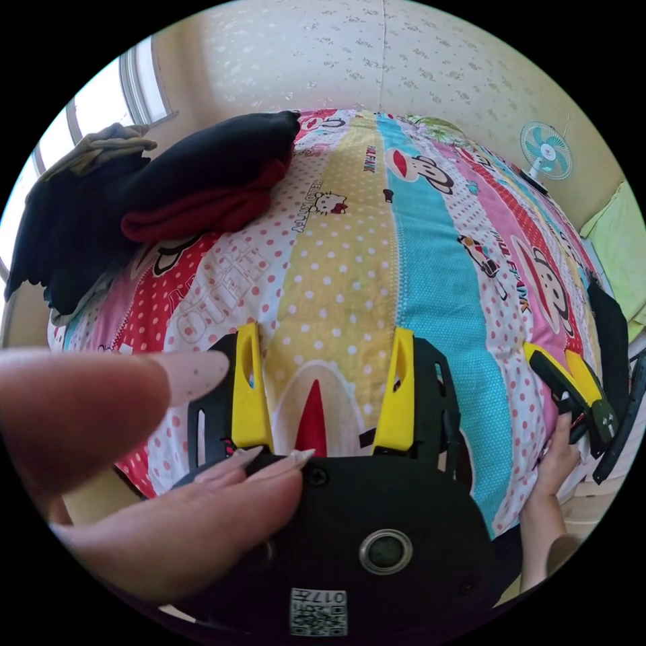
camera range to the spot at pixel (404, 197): 10 in.
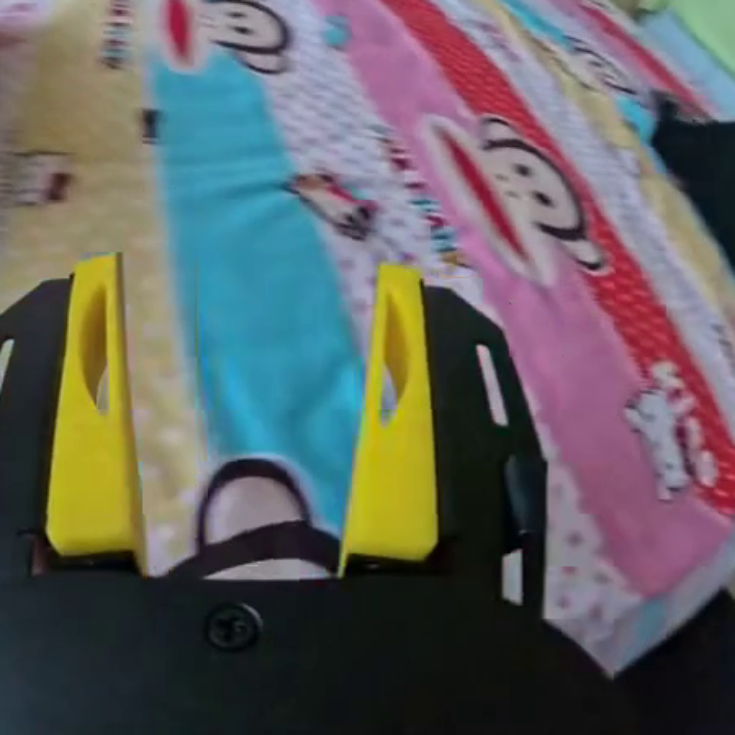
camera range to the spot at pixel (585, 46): 28 in.
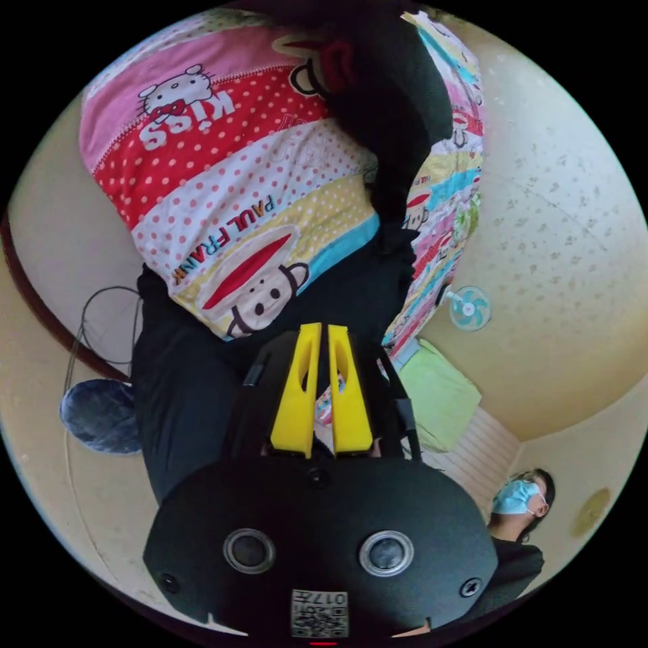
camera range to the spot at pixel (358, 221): 15 in.
